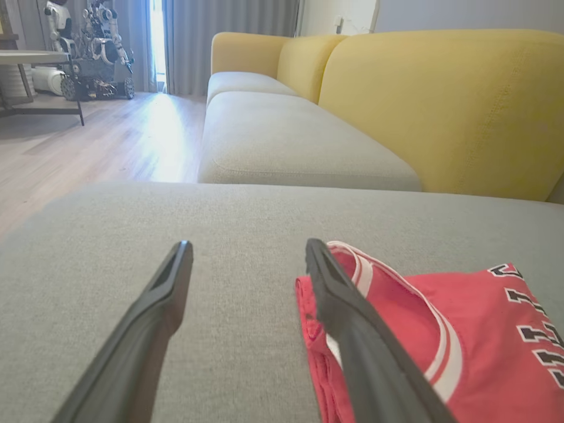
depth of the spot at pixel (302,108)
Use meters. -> Approx. 1.25 meters.
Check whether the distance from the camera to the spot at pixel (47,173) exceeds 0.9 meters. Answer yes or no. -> Yes.
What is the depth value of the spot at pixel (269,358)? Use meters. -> Approx. 0.22 meters.
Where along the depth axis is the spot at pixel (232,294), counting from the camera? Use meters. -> Approx. 0.26 meters.
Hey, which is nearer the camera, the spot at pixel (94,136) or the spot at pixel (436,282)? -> The spot at pixel (436,282).
